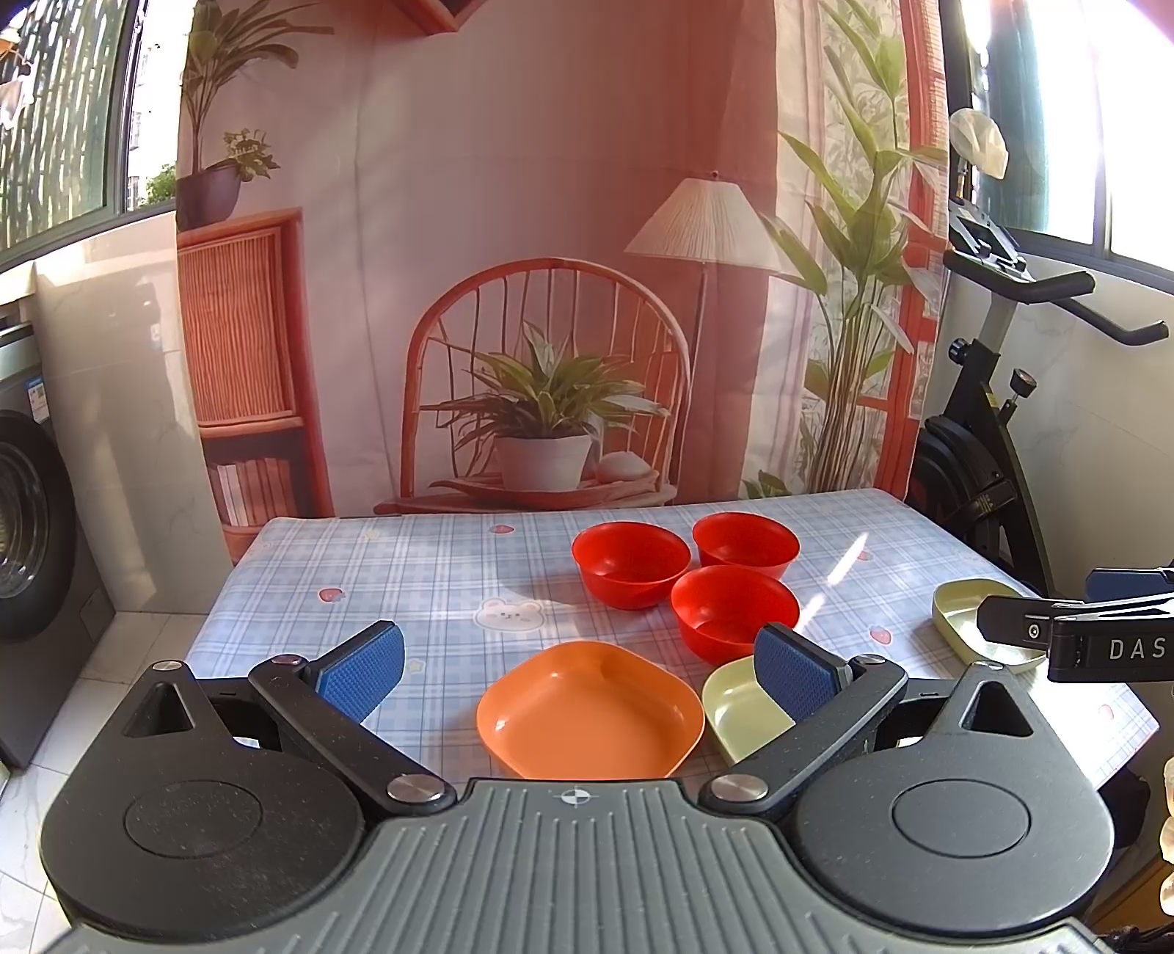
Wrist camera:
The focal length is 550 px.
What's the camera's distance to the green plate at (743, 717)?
Approximately 39 cm

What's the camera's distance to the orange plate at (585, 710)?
Approximately 40 cm

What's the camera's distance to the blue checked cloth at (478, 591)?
Approximately 55 cm

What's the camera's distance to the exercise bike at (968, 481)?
Approximately 88 cm

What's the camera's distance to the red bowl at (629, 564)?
Approximately 58 cm

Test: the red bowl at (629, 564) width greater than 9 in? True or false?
False

